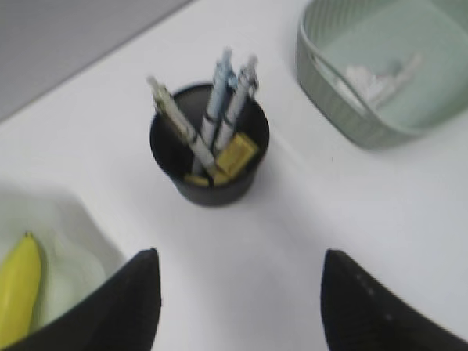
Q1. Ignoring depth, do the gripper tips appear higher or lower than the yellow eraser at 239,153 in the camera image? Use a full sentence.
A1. In the camera image, the gripper tips appear lower than the yellow eraser at 239,153.

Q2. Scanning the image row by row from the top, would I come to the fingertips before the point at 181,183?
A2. No.

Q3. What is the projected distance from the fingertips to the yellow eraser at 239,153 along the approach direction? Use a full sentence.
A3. The remaining forward travel before the fingers are even with the yellow eraser at 239,153 is 181 mm.

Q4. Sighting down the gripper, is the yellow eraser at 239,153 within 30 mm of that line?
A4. Yes.

